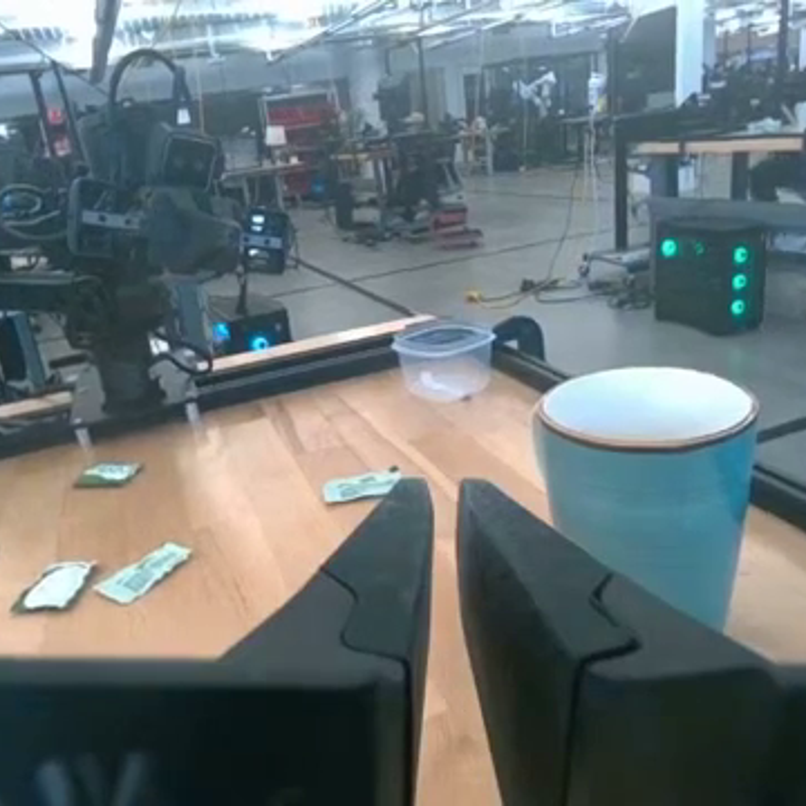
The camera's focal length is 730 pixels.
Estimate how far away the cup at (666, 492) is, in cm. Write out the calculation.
Physical size ≈ 8.8 cm
Edges: (542, 472), (747, 506)
Size in the image = √((747 - 542)² + (506 - 472)²) = 208 px
Distance = focal length · physical size / size in the image = 730 · 8.8 / 208 = 30.9 cm
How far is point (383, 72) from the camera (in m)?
4.92
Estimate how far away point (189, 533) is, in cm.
52.3
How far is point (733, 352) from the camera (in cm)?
298.0
